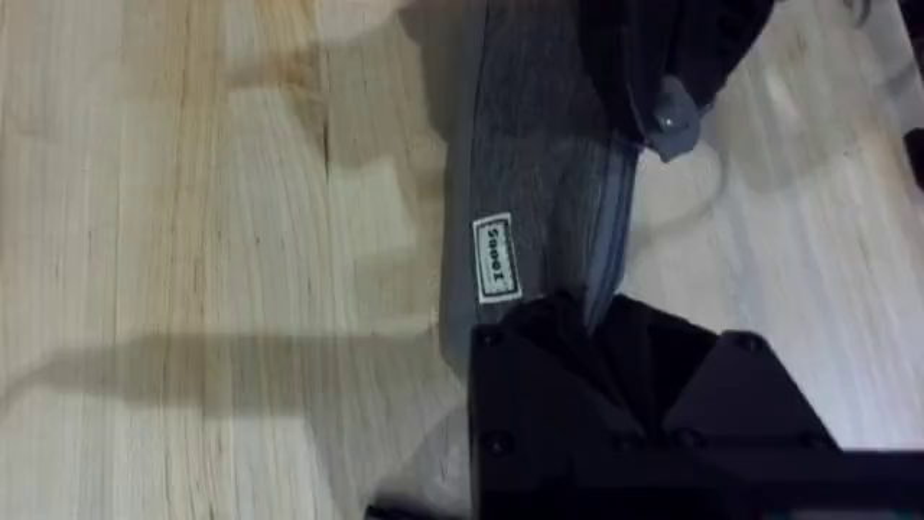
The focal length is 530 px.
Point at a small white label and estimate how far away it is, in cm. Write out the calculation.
Position in the image: (494, 257)
Edge pixels: (488, 215), (501, 302)
Apparent size = sqrt((501 - 488)**2 + (302 - 215)**2) = 88 px
True size ~ 3.9 cm
Depth = focal length * true size / apparent size = 530 * 3.9 / 88 = 23.5 cm
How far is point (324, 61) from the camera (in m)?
0.275
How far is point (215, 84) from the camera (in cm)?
25.7
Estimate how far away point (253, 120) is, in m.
0.257
